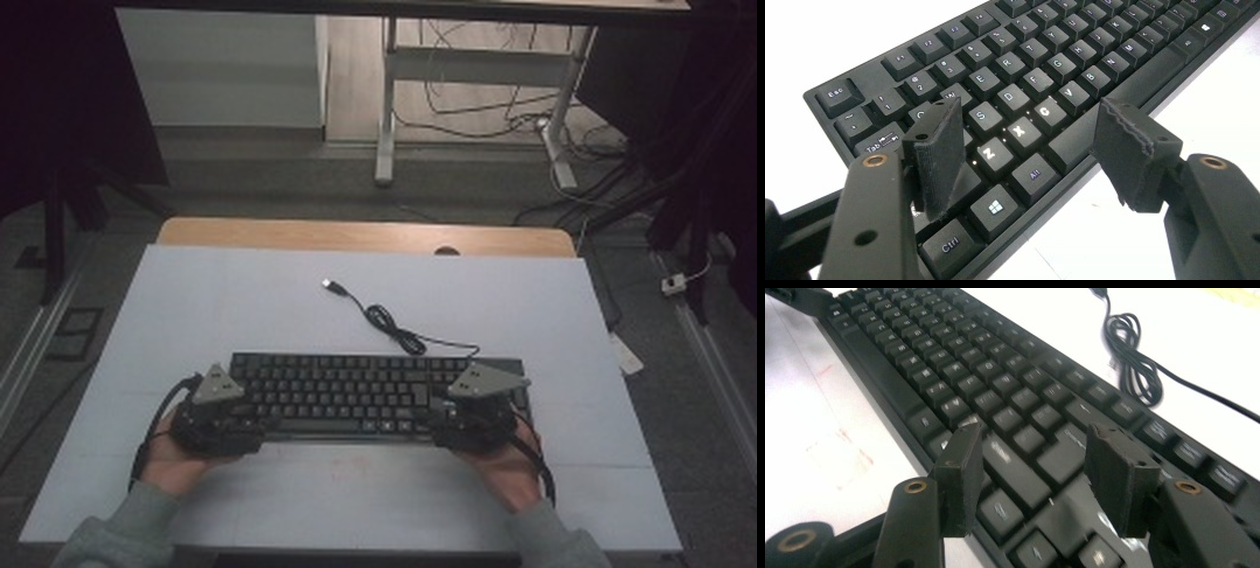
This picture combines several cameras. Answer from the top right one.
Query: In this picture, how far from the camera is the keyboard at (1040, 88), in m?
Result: roughly 0.139 m
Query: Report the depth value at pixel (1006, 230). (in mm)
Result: roughly 110 mm
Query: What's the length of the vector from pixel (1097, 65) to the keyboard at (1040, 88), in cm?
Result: roughly 4.3 cm
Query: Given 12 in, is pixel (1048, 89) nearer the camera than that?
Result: yep
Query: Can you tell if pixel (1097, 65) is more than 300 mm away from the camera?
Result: nope
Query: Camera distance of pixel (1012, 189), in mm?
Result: roughly 119 mm
